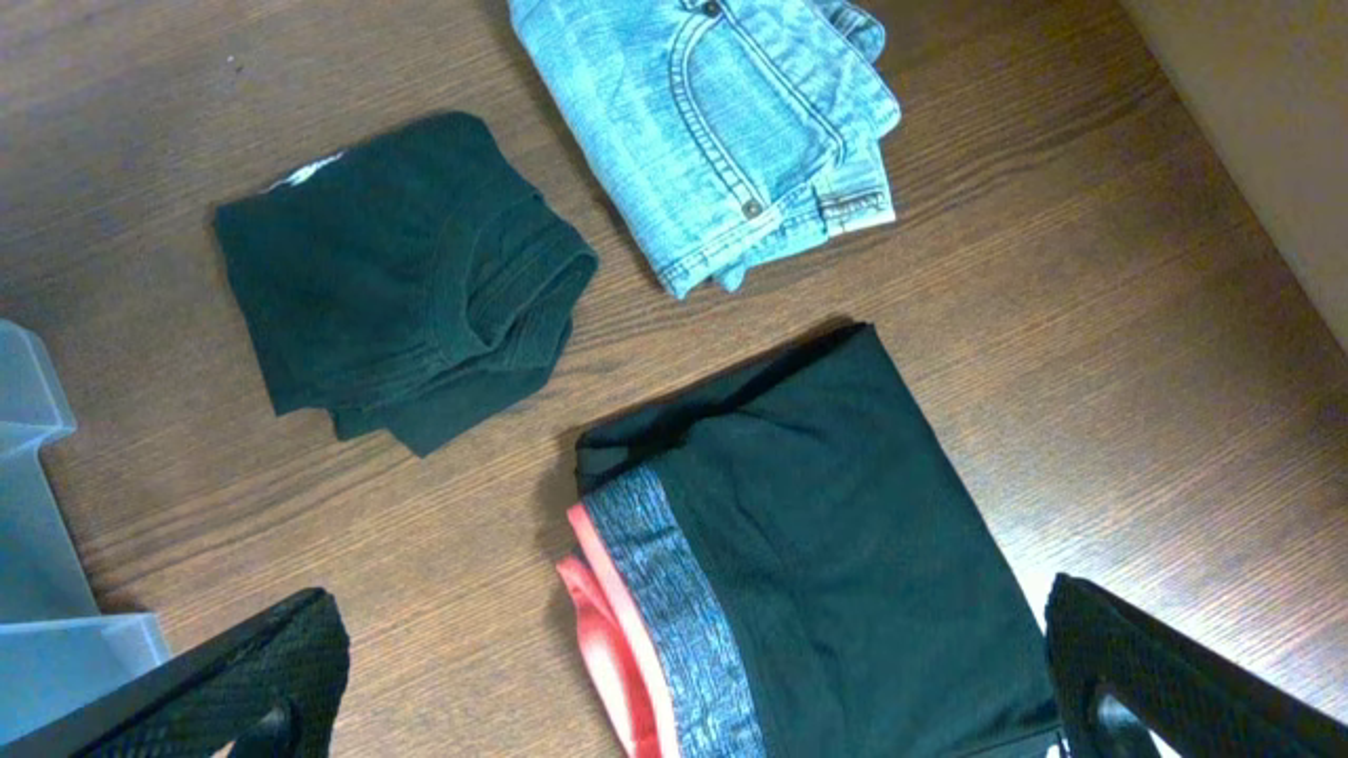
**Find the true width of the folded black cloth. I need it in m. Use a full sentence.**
For the folded black cloth, the width is 0.166 m.

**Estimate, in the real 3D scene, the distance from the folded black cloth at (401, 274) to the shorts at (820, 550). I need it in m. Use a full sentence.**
The estimated distance from the shorts to the folded black cloth is 0.246 m.

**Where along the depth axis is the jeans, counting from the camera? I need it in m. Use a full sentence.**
Relative to the camera, the jeans sit at a depth of 0.348 m.

